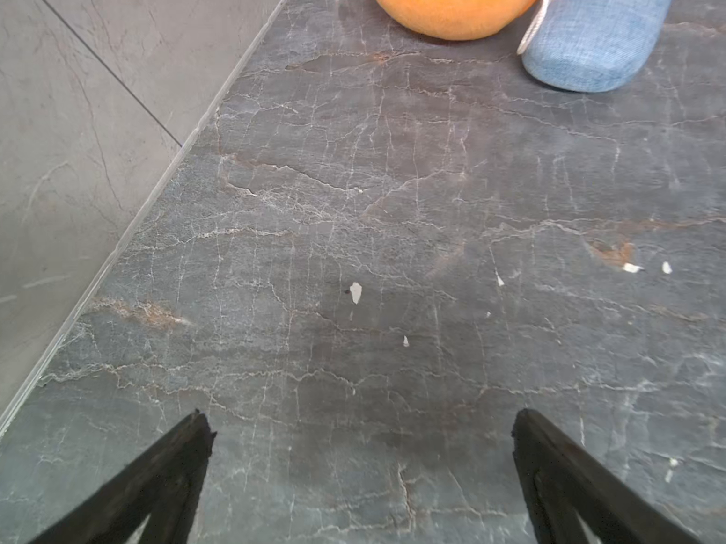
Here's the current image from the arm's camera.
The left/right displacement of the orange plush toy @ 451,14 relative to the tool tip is 5.0 cm right.
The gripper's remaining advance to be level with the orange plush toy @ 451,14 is 14.8 cm.
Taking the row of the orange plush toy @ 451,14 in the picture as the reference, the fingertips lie below it.
